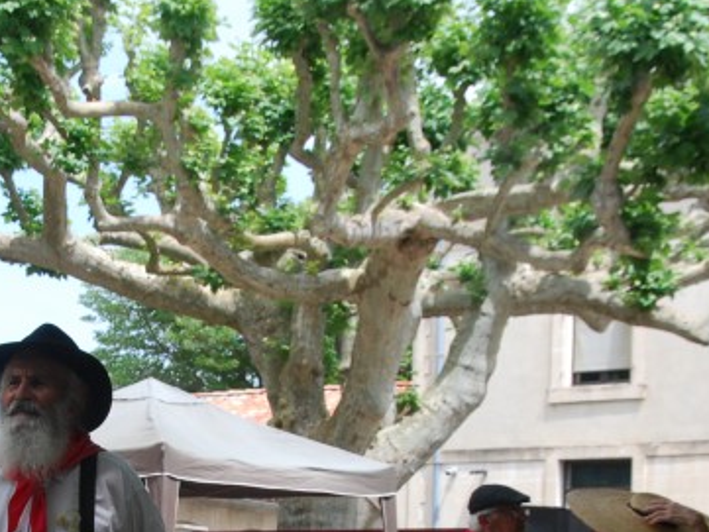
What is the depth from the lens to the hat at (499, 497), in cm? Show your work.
Edges: (467, 508), (530, 498)
True size across the view: about 25.4 cm
Size in the image = sqrt((530 - 467)^2 + (508 - 498)^2) = 64 px
Focal length: about 2340 px
Distance from the camera = focal length * true size / size in the image = 2340 * 25.4 / 64 = 928.7 cm
